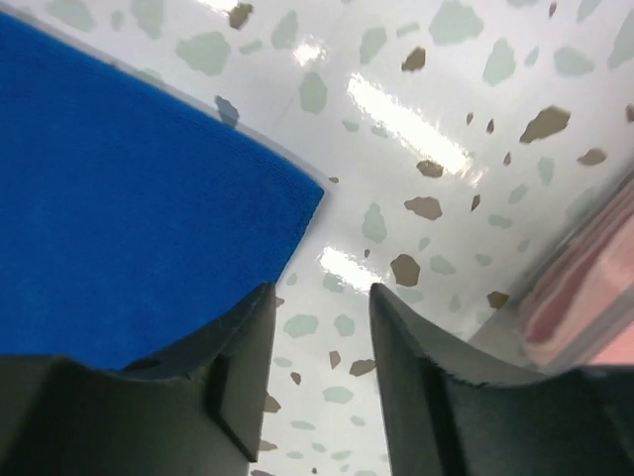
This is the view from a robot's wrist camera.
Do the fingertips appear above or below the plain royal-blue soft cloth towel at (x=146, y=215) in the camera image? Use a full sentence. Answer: The fingertips appear below the plain royal-blue soft cloth towel at (x=146, y=215) in the camera image.
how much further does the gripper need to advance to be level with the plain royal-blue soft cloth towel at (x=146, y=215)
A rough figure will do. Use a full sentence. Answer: In the gripper's forward direction, the gap from the tips to the plain royal-blue soft cloth towel measures 58 millimetres.
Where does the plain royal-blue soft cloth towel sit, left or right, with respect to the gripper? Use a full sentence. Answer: To center on the plain royal-blue soft cloth towel, the arm must translate left.
